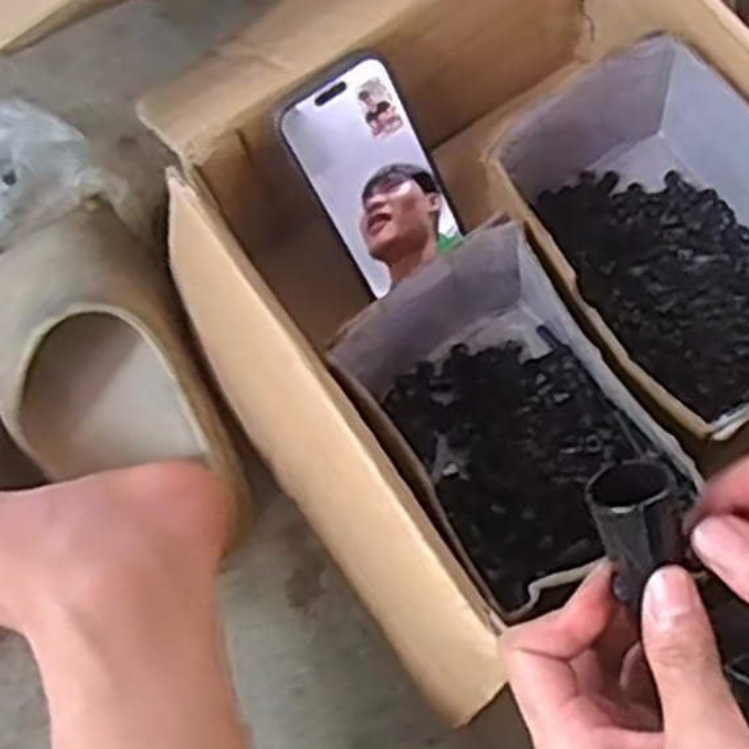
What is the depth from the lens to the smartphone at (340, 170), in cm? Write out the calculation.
Edge pixels: (334, 73), (437, 251)
Actual size across the view: about 11.7 cm
Size in pixels = sqrt((437 - 334)^2 + (251 - 73)^2) = 206 px
Focal length: about 1000 px
Depth = focal length * actual size / size in pixels = 1000 * 11.7 / 206 = 56.8 cm
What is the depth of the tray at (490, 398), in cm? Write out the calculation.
Edge pixels: (405, 281), (602, 557)
Actual size across the view: about 18.5 cm
Size in pixels = sqrt((602 - 405)^2 + (557 - 281)^2) = 339 px
Depth = focal length * actual size / size in pixels = 1000 * 18.5 / 339 = 54.6 cm
